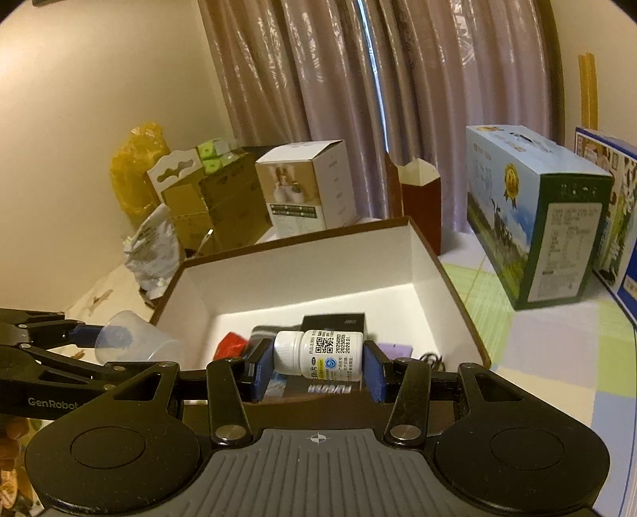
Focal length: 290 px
Where along the depth axis is the white pill bottle @ (x=321, y=354), counting from the camera (centimetres)? Return JSON.
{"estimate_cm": 13.2}
Estimate, in the real 3D scene, the distance from the white pill bottle @ (x=321, y=354) to the spot at pixel (x=251, y=475). Use centimetres. Return JSON.
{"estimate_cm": 8.9}
Which of these is closer to the viewer: the spot at pixel (x=214, y=101) or the spot at pixel (x=111, y=64)? Return JSON.
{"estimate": "spot at pixel (x=111, y=64)"}
Report the depth value at the spot at pixel (x=422, y=75). Use centimetres. Return JSON.
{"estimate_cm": 99.5}
Which one is more distant from the lens: the spot at pixel (x=290, y=111) or the spot at pixel (x=251, y=475)? Return JSON.
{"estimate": "spot at pixel (x=290, y=111)"}
Checking: how far is the spot at pixel (x=368, y=292) from my camera right now (centimetres)? Return JSON.
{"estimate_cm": 45.8}
Depth estimate for the spot at pixel (x=475, y=337), please. Use centimetres. Return JSON.
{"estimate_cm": 21.6}
Measure how far the spot at pixel (x=422, y=75) and the spot at pixel (x=475, y=337) are from each other. Use centimetres. Return JSON.
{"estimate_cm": 122.7}
